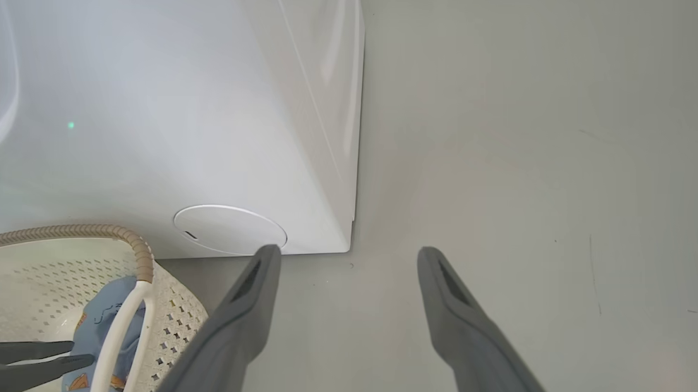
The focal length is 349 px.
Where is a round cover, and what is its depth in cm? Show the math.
Pixel: (230, 229)
Edge pixels: (174, 226), (286, 237)
Apparent size = sqrt((286 - 174)^2 + (237 - 226)^2) = 113 px
Physical size ≈ 10.2 cm
Depth = focal length * physical size / apparent size = 349 * 10.2 / 113 = 31.5 cm
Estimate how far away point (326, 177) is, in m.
0.26
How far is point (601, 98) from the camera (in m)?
0.38
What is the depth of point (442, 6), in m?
0.54
